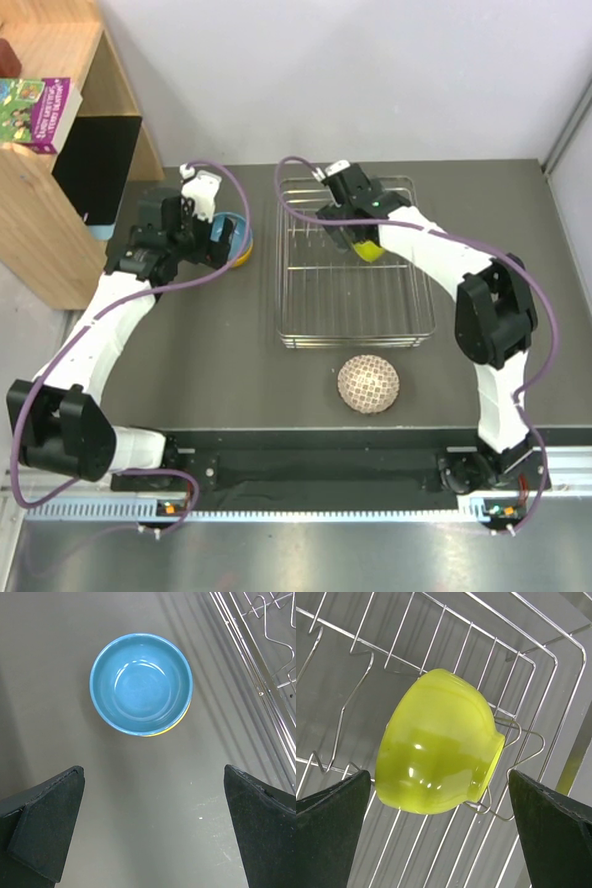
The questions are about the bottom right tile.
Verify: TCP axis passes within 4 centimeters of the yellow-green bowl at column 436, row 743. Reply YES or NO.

YES

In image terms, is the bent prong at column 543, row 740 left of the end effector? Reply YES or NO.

NO

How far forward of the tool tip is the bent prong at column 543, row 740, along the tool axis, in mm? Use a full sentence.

In the gripper's forward direction, the gap from the tips to the bent prong at column 543, row 740 measures 125 millimeters.

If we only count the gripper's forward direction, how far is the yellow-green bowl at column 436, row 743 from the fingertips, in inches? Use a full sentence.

Ignoring sideways offset, the yellow-green bowl at column 436, row 743 is ahead of the fingertips along the approach axis by 0.5 inches.

